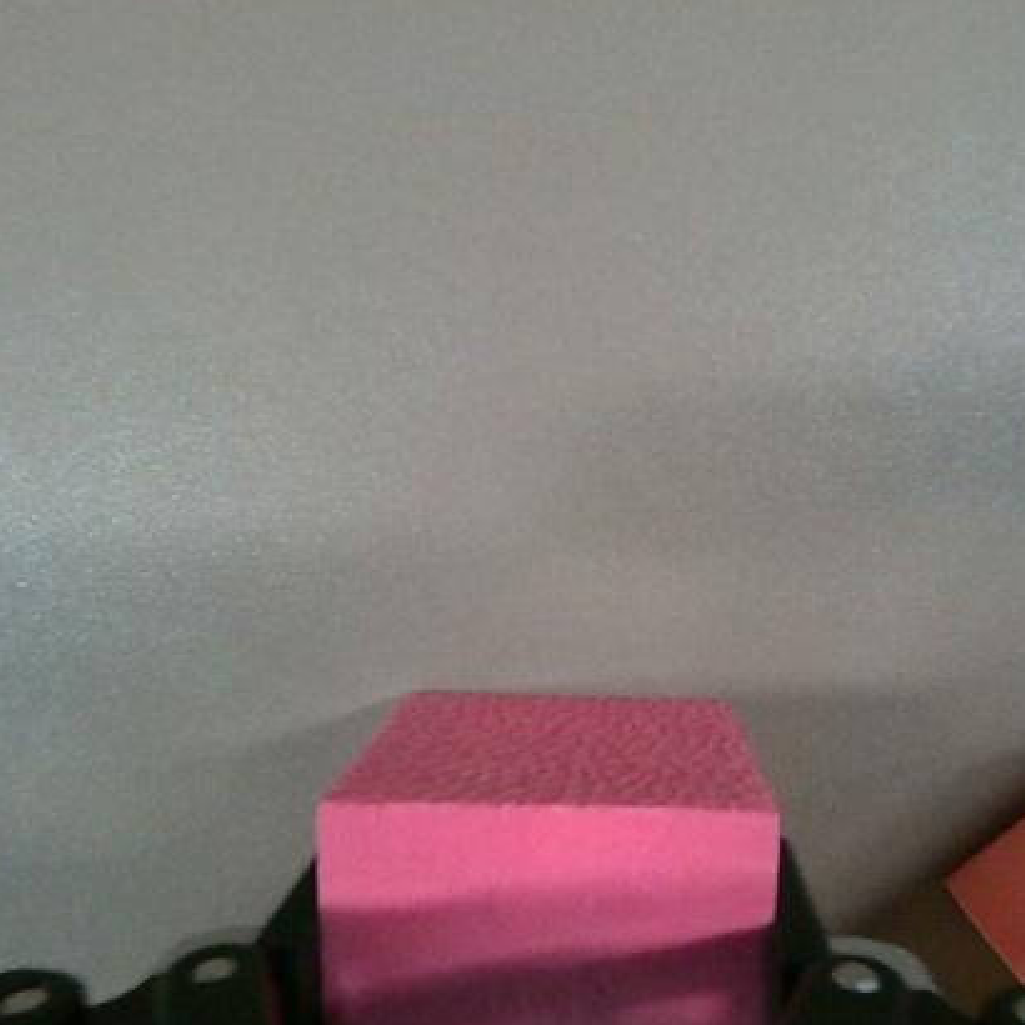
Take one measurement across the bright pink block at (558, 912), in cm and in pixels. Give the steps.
Actual size ≈ 5.9 cm
Opposite edges: (323, 912), (771, 912)
Apparent size = 771 - 323 = 448 px
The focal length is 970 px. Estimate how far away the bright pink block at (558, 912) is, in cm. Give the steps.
Distance from the camera = focal length · actual size / apparent size = 970 · 5.9 / 448 = 12.8 cm
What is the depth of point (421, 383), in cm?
17.7
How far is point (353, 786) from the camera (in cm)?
13.2
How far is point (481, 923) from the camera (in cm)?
12.6
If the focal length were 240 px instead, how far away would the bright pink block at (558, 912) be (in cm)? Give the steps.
Distance from the camera = focal length · actual size / apparent size = 240 · 5.9 / 448 = 3.2 cm
